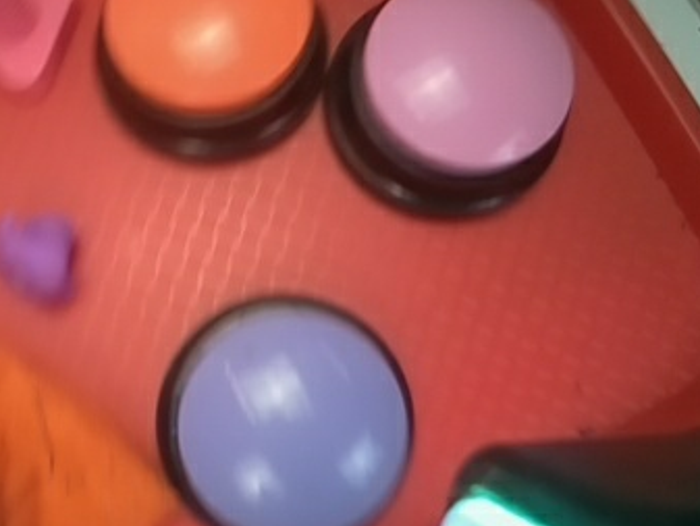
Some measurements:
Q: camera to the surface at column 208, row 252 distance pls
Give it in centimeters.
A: About 26.7 centimeters.
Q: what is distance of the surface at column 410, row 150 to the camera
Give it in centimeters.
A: Estimated at 25.4 centimeters.
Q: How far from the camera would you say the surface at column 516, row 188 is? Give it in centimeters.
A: Its depth is about 27.4 centimeters.
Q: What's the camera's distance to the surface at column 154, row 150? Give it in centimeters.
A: Roughly 27.1 centimeters from the viewpoint.
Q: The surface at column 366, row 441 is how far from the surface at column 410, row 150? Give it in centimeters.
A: Straight line: 10.2 centimeters.
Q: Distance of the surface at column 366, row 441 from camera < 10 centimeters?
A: No.
